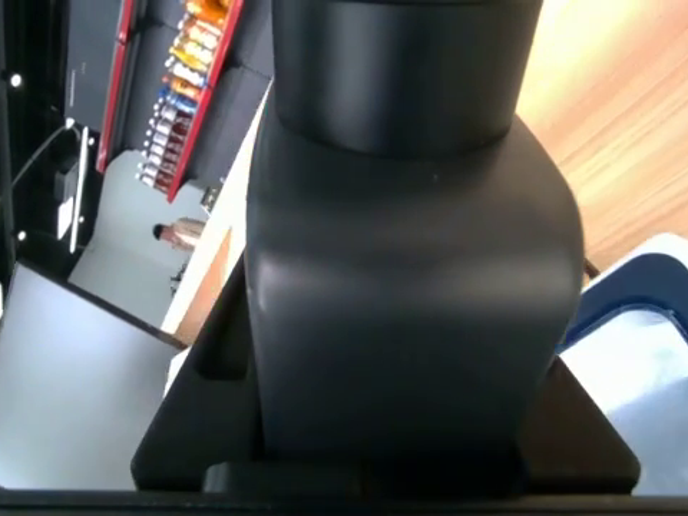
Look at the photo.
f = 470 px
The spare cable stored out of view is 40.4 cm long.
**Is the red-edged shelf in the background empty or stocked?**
The shelf is stocked with a row of colorful bottles.

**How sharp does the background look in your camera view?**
Soft and slightly blurry

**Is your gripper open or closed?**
I can't tell for sure, because a large black object fills the middle of the view and no fingers can be clearly made out.

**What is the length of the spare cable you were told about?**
40.4 cm

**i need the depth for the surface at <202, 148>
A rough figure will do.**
Maybe 228cm.

